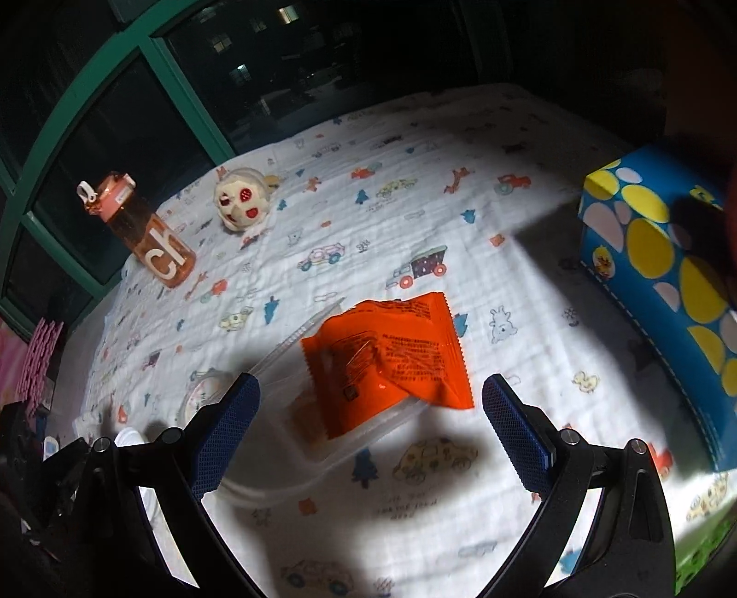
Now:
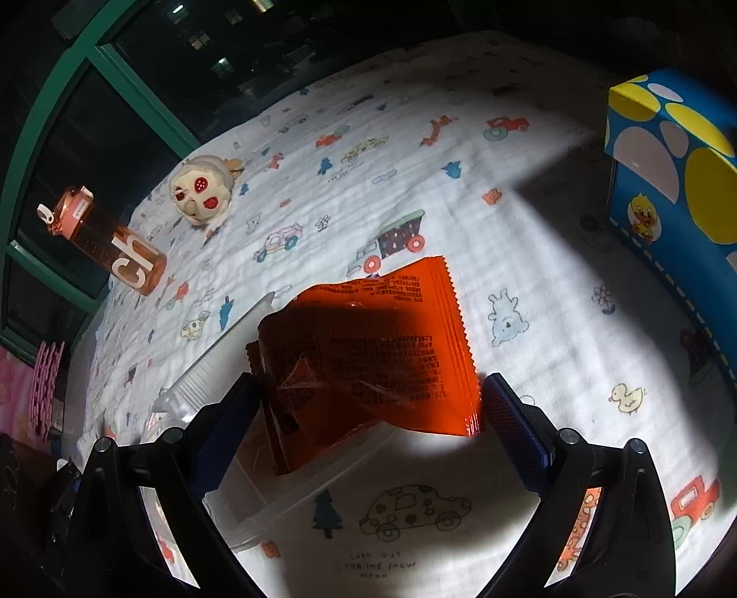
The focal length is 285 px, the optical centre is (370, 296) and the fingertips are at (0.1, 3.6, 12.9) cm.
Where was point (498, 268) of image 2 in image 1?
[498, 291]
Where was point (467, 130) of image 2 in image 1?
[482, 183]
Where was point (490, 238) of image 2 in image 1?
[494, 270]
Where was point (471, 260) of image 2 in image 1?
[480, 284]
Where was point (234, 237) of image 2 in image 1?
[275, 246]
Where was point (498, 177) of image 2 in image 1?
[502, 225]
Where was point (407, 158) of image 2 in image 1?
[433, 201]
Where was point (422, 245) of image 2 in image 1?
[444, 272]
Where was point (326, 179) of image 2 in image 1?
[363, 209]
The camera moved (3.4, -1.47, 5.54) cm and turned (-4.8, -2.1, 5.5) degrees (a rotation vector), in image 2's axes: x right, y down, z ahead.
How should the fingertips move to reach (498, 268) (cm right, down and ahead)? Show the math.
Match in image 1: (498, 291)
Lens distortion: small
Without the rotation = (498, 291) rotated by (4.8, 2.1, -5.5) degrees = (509, 254)
Parallax in y = 254 − 268 = -14 px
Pixels from centre = 254 − 296 = -42 px
Depth = (focal length × move down − pixels from centre × move ahead) / parallax = (285 × (-1.47) − (-42) × 5.54) / (-14) = (-418.95 − (-232.68)) / (-14) = -186.27 / (-14) = 13.3 cm
Right of the camera ≈ 6.4 cm
Down from the camera ≈ -1.4 cm
From the fingertips = (right, down, depth) − fingertips = (6.4, -1.4, 13.3) − (0.1, 3.6, 12.9) = (6.3, -5.0, 0.4) cm
Between the fingers? no
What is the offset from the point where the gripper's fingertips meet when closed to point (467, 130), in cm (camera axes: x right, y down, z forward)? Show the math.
Match in image 1: (482, 183)
Lens distortion: too large to triangulate
Depth ≈ 20.0 cm
Right of the camera ≈ 8.2 cm
Down from the camera ≈ -14.0 cm
From the fingertips = (right, down, depth) − fingertips = (8.2, -14.0, 20.0) − (0.1, 3.6, 12.9) = (8.1, -17.6, 7.1) cm
Between the fingers? no
